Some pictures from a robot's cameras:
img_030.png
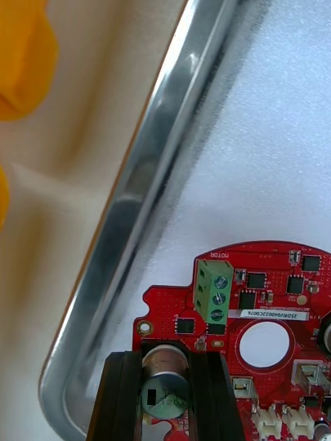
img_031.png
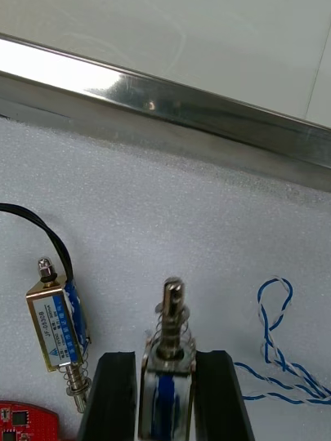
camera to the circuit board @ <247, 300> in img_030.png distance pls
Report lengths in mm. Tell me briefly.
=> Around 132 mm.
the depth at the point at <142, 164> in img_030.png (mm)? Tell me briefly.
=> Close to 113 mm.
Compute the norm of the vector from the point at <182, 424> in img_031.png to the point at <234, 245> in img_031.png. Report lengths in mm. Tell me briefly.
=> approx 66 mm
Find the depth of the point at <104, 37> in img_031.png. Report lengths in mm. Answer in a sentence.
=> Its depth is about 121 mm.
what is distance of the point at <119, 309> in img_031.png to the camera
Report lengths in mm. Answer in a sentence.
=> That's 131 mm.
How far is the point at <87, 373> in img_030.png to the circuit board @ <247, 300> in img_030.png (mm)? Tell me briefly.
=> Around 87 mm.
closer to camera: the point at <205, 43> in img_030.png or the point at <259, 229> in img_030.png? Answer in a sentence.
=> The point at <205, 43> in img_030.png is closer to the camera.
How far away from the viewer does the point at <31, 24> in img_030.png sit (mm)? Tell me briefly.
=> About 126 mm.
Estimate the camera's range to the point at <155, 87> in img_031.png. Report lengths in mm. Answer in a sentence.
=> The depth is 94 mm.
